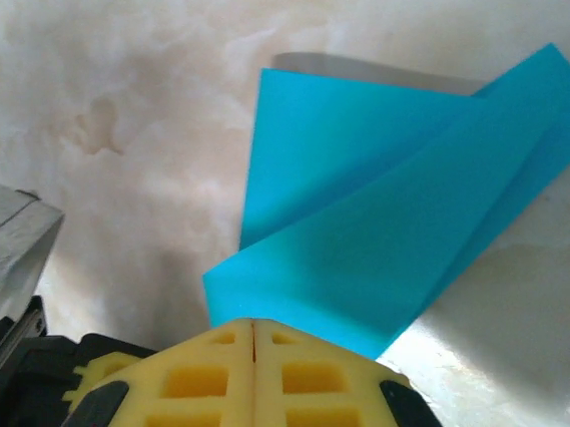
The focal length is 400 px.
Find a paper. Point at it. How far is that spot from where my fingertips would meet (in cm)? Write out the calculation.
Where the fingertips would meet: pixel (252, 339), depth ≈ 9.3 cm
Paper: pixel (382, 186), depth ≈ 9.5 cm
Ahead = object depth - fingertip depth = 9.5 - 9.3 = 0.2 cm
Right of the fingertips ≈ 3.1 cm
Down from the fingertips ≈ -3.6 cm
Distance = sqrt(ahead^2 + right^2 + down^2) = sqrt(0.2^2 + 3.1^2 + (-3.6)^2) = 4.8 cm
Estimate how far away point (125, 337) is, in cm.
19.8
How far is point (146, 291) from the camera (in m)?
0.180
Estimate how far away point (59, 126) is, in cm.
21.5
